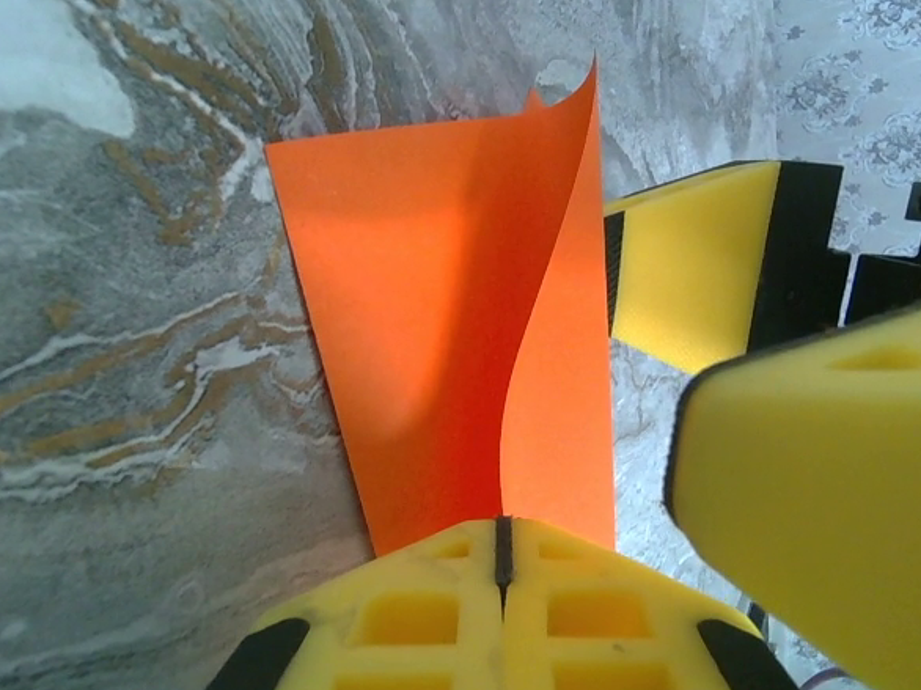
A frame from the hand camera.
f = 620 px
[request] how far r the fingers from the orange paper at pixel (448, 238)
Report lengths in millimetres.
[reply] Approx. 52 mm
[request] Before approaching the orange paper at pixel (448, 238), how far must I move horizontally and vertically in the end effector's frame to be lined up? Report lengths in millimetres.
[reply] Left by 9 mm, up by 40 mm
